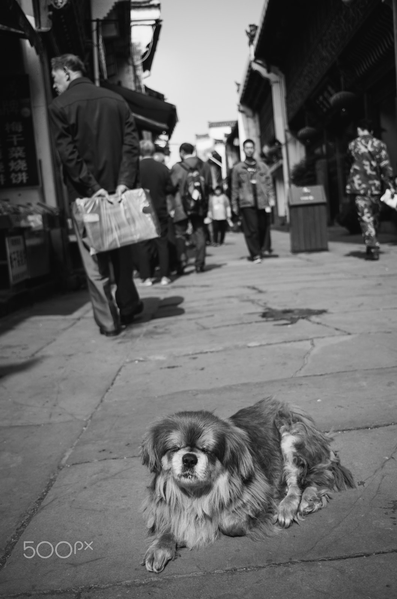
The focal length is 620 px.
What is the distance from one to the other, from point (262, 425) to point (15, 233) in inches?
221

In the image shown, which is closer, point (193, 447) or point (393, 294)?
point (193, 447)

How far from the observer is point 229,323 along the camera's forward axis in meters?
5.37

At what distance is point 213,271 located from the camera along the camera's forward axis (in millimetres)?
9781

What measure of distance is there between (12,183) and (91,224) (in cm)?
395

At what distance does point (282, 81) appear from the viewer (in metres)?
23.1

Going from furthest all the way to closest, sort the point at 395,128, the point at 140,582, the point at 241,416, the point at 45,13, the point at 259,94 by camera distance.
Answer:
the point at 259,94 > the point at 395,128 > the point at 45,13 > the point at 241,416 > the point at 140,582

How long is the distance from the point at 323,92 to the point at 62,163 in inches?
543

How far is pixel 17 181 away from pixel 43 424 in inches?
228

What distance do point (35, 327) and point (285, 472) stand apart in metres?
4.30

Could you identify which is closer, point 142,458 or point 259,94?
point 142,458

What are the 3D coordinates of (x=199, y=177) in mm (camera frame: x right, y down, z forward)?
(8, -1806, 9109)

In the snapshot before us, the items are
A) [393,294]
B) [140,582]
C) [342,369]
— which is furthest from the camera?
[393,294]

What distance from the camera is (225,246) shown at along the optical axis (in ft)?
54.0

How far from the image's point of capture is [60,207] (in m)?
8.78

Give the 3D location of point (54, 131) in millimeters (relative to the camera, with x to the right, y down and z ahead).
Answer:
(-1218, -1413, 5203)

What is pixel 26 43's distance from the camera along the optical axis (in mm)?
8070

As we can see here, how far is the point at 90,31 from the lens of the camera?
545 inches

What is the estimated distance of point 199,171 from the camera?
364 inches

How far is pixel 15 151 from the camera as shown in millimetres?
8266

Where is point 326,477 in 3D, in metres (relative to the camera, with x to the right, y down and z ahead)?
(0.46, 0.64, 2.21)

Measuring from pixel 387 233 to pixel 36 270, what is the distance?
855 centimetres

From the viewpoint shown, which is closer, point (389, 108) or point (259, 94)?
point (389, 108)
